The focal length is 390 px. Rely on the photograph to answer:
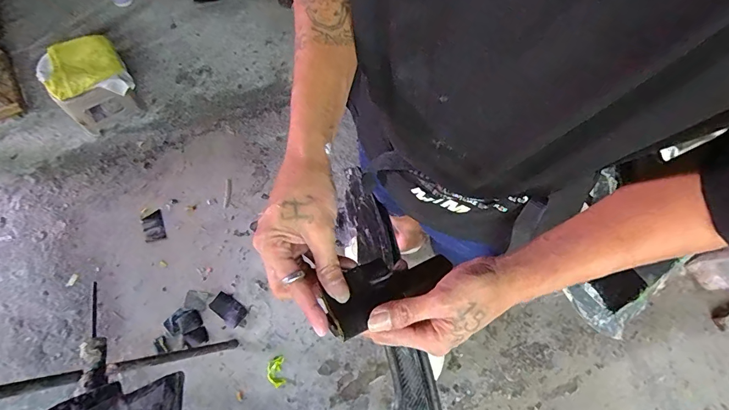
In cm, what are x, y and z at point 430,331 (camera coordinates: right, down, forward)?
(5.7, 10.9, 33.6)

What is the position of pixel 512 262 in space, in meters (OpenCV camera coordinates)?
(0.131, 0.051, 0.343)

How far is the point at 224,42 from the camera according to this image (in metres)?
1.573

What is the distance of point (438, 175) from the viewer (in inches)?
16.68

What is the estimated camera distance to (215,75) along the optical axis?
1.553 metres

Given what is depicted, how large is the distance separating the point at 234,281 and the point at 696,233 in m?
1.273

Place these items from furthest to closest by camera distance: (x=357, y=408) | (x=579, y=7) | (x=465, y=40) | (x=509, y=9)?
(x=357, y=408)
(x=465, y=40)
(x=509, y=9)
(x=579, y=7)

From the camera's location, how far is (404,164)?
51.3cm

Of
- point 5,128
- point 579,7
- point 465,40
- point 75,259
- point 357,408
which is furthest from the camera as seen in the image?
point 5,128

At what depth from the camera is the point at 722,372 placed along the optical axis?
1.350 metres

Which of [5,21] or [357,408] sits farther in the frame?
[5,21]

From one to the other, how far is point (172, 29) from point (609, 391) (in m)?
2.120

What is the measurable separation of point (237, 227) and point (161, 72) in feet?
2.343

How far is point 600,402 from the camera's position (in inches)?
50.78

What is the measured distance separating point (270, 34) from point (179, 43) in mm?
369

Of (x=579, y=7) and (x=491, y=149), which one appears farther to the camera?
(x=491, y=149)

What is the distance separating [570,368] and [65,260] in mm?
1781

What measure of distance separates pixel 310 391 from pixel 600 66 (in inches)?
49.81

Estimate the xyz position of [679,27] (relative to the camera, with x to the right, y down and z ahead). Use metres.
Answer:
(0.145, -0.082, 0.179)

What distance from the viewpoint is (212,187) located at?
4.731 ft

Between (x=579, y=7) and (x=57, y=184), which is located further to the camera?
(x=57, y=184)

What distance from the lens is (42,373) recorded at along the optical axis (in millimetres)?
1243

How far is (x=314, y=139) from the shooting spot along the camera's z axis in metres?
0.341
